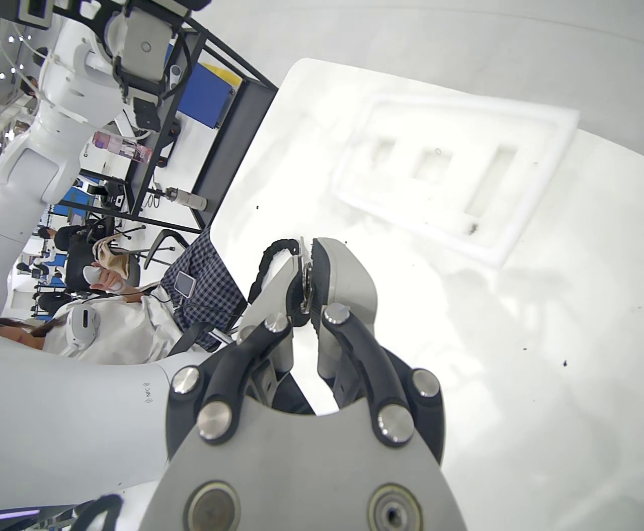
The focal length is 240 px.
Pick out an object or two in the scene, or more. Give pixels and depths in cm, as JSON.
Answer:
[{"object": "key", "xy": [304, 273], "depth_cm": 11.7}, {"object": "tray", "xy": [543, 166], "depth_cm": 26.7}]

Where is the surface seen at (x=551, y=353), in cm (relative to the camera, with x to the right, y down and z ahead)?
(28.8, 11.7, 26.8)

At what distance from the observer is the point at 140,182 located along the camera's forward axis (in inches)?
40.30

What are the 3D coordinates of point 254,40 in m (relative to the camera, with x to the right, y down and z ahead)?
(-0.521, -1.908, 2.013)

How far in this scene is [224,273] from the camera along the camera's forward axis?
0.829m

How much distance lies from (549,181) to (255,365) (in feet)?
1.230

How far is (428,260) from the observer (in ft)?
1.226

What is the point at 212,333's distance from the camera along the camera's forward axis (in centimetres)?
86.4

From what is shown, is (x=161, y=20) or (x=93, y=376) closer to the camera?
(x=161, y=20)

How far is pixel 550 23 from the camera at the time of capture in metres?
0.758

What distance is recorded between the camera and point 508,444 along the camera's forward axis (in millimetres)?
279

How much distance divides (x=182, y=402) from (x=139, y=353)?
3.081 ft

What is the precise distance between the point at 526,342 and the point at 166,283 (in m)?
1.107

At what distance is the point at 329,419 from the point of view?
0.061 metres

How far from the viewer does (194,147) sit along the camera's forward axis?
7.930 ft

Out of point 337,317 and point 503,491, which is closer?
point 337,317

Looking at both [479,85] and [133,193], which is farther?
[133,193]

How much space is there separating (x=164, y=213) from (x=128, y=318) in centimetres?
223.5
